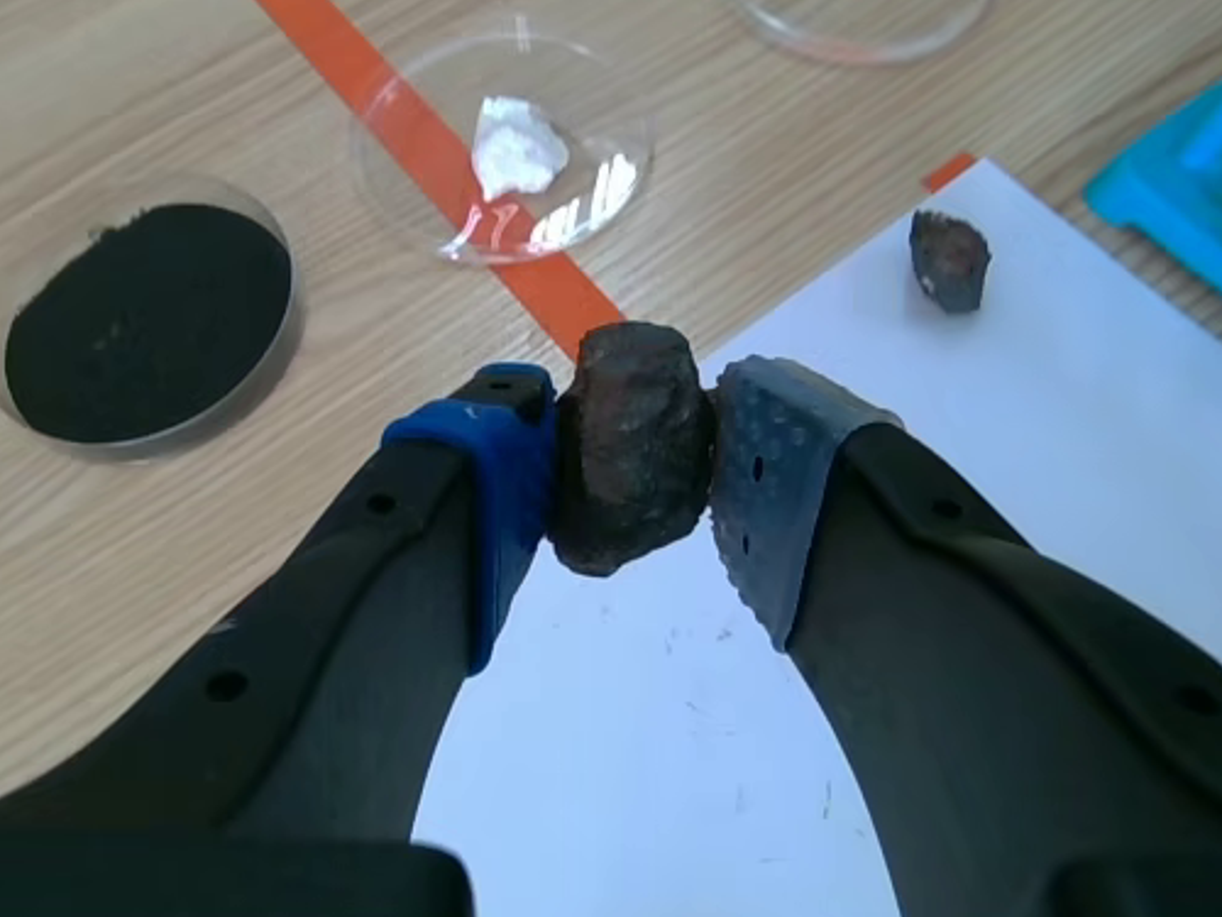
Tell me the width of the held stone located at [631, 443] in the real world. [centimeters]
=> 2.1
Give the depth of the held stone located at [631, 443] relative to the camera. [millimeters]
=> 124
